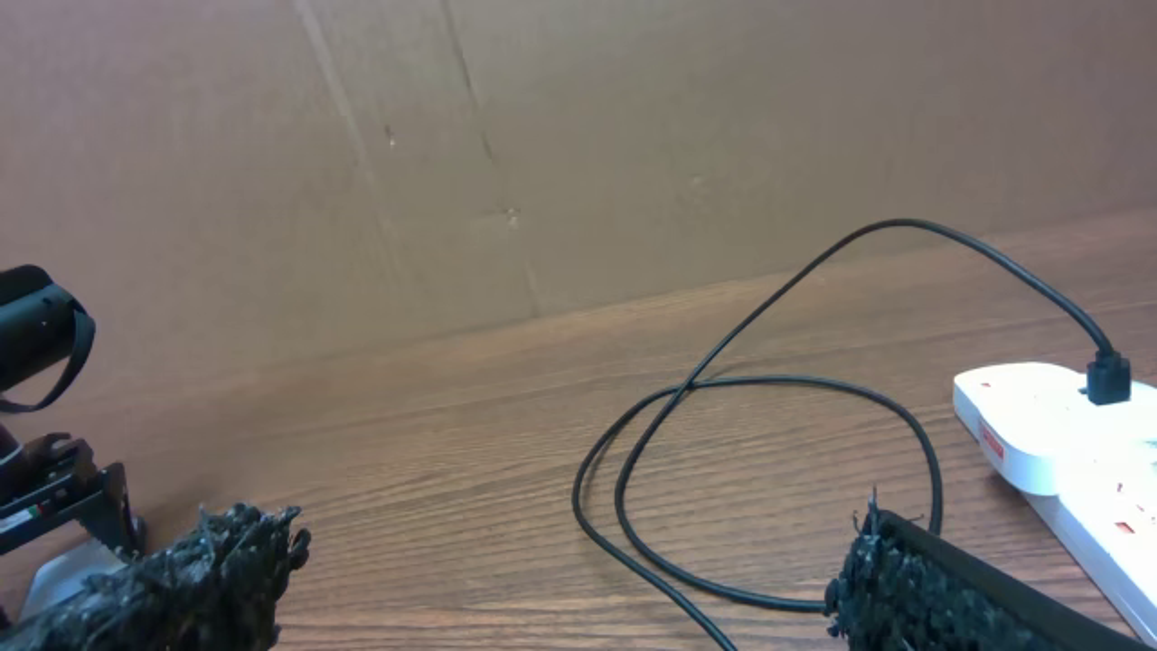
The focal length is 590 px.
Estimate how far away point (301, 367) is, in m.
0.726
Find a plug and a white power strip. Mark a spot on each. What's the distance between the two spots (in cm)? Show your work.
Plug: at (1110, 377), depth ≈ 25.6 cm
White power strip: at (1071, 449), depth ≈ 25.6 cm
Gap across the image ≈ 3.6 cm
Depth gap = 25.6 - 25.6 = 0.0 cm
Distance = sqrt(gap across the image^2 + depth gap^2) = sqrt(3.6^2 + 0.0^2) = 3.6 cm
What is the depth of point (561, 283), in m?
0.651
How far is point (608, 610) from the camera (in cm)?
30.3
